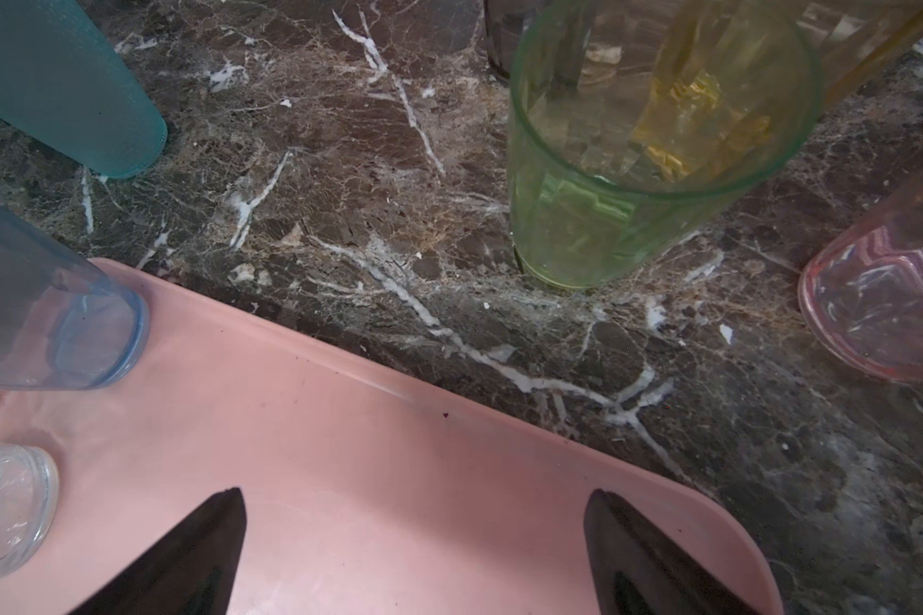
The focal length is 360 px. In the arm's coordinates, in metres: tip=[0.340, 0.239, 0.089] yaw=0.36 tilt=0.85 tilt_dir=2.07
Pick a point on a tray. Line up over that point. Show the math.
Tray: at (414, 499)
Spot straight below the gripper: (434, 490)
Gap right in the picture ≈ -0.009 m
Gap up in the picture ≈ -0.003 m
Picture right, in the arm's axes = (cos(yaw), sin(yaw)) = (cos(0.36), sin(0.36)) = (0.936, 0.352)
Picture up, in the arm's axes = (-sin(yaw), cos(yaw)) = (-0.352, 0.936)
Move = gap right × picture right + gap up × picture up = -0.009 × (0.936, 0.352) + (-0.003) × (-0.352, 0.936) = (-0.007, -0.006) m
Goal = tip + move = (0.340, 0.239) + (-0.007, -0.006) = (0.333, 0.233) m
Length of the move = √((-0.007)² + (-0.006)²) = 0.009 m
Lined up to begin with (within 0.02 m)? 0.009 < 0.02, so yes
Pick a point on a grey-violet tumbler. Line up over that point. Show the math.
Grey-violet tumbler: at (20, 317)
Spot straight below the gripper: (434, 490)
Gap right in the picture ≈ -0.162 m
Gap up in the picture ≈ 0.064 m
Picture right, in the arm's axes = (cos(yaw), sin(yaw)) = (cos(0.36), sin(0.36)) = (0.936, 0.352)
Picture up, in the arm's axes = (-sin(yaw), cos(yaw)) = (-0.352, 0.936)
Move = gap right × picture right + gap up × picture up = -0.162 × (0.936, 0.352) + 0.064 × (-0.352, 0.936) = (-0.174, 0.003) m
Goal = tip + move = (0.340, 0.239) + (-0.174, 0.003) = (0.166, 0.242) m
Length of the move = √((-0.174)² + 0.003²) = 0.174 m
Lined up to begin with (within 0.02 m)? 0.174 ≥ 0.02, so no
